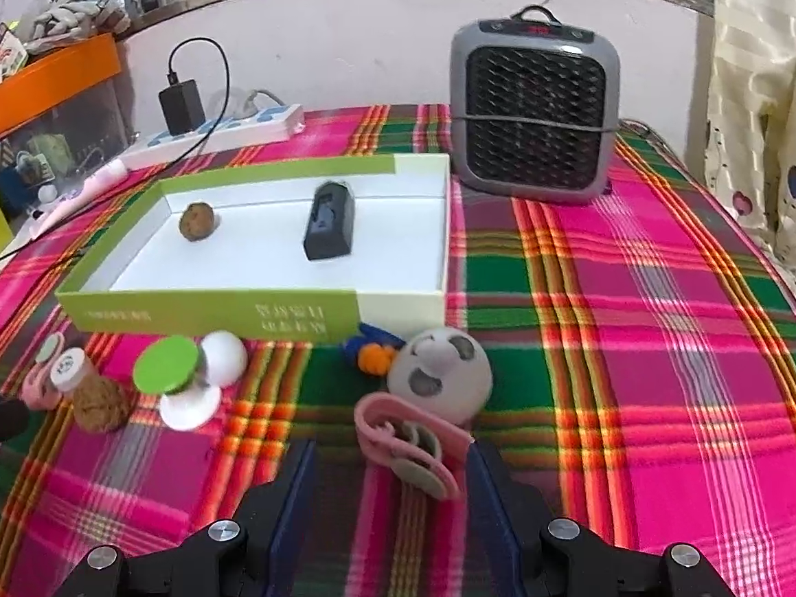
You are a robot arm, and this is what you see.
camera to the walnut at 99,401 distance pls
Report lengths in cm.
16.3
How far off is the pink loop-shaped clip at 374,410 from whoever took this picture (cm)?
15.8
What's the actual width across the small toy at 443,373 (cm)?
4.0
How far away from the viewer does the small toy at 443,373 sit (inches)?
6.5
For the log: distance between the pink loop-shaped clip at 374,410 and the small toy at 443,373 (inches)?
1.2
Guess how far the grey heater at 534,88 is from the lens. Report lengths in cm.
22.3
